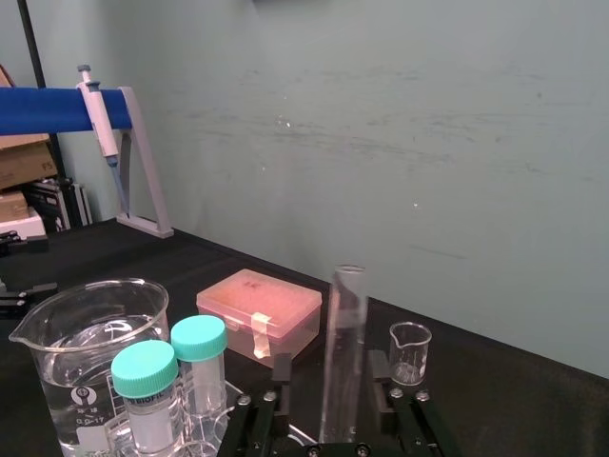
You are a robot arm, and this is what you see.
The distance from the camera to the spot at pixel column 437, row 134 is 26.7 in.
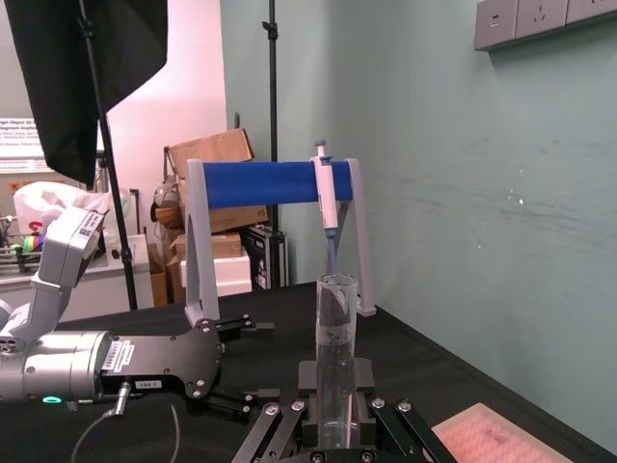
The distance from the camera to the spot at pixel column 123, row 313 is 26.8 in.
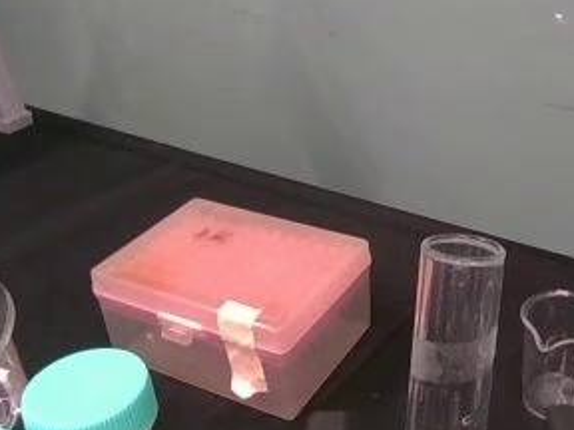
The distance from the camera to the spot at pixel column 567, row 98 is 28.1 in.
